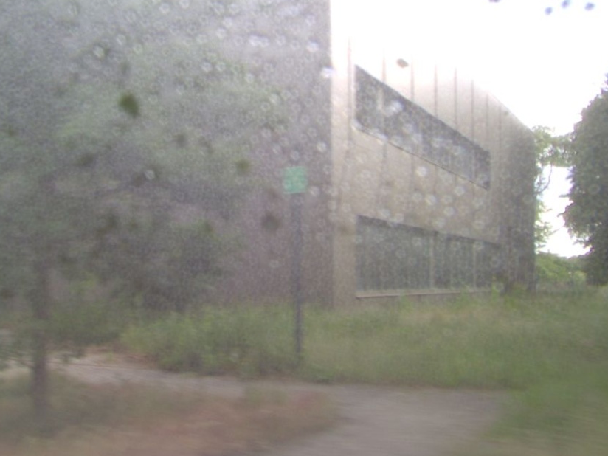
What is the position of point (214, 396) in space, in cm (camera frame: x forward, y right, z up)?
(852, -108, -194)

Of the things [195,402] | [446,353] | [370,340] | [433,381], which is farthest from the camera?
[370,340]

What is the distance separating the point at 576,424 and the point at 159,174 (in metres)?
3.86

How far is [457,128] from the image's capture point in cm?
3031

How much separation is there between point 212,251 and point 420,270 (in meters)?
43.4

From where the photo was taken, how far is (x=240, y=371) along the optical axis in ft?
37.7

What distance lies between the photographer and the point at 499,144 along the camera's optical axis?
123 feet

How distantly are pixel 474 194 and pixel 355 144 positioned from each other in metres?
13.3

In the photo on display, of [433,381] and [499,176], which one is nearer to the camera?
[433,381]

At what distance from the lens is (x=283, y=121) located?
7895 millimetres

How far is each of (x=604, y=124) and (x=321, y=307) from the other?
36.5m

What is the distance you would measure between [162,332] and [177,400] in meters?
5.68

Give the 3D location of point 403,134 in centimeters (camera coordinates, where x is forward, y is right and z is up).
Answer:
(2493, 321, 293)

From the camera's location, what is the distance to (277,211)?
19.8 metres

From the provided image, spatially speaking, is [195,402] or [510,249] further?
[510,249]

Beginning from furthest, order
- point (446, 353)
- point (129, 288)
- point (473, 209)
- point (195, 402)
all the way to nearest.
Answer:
point (473, 209)
point (446, 353)
point (129, 288)
point (195, 402)

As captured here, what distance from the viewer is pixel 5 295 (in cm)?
687

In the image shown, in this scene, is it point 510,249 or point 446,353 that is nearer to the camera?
point 446,353

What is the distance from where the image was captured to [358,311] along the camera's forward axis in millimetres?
17712

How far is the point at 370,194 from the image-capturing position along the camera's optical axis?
2153cm

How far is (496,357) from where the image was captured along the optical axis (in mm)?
11789

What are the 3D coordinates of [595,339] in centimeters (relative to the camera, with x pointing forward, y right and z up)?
(1363, 516, -195)

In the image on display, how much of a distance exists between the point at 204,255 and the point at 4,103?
3.11 meters
